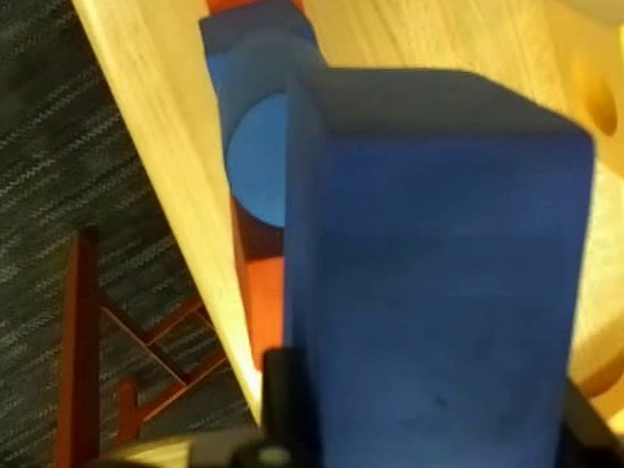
[INFO] measured depth of pixel (313,269): 13.4 cm
[INFO] foreground pick, pixel (30,248) vs the block seen at (444,334): the block seen at (444,334)
[INFO] distance between the block seen at (444,334) and pixel (346,55): 32.0 cm
